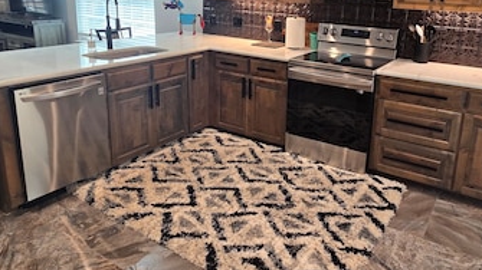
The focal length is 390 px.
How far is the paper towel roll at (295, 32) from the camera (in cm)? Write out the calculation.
Opposite edges: (295, 16), (295, 49)
Physical span ≈ 31.4 cm
Apparent span = 49 - 16 = 33 px
Depth = focal length × physical span / apparent span = 390 × 31.4 / 33 = 371.1 cm
